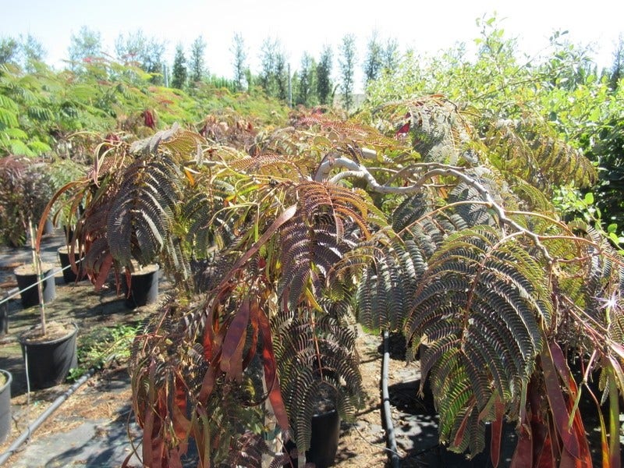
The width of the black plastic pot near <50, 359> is 0.37 metres.
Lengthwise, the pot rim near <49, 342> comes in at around 0.33 metres.
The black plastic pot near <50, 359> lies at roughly 3.98 metres from the camera.
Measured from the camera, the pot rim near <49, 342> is 3.99 metres away.
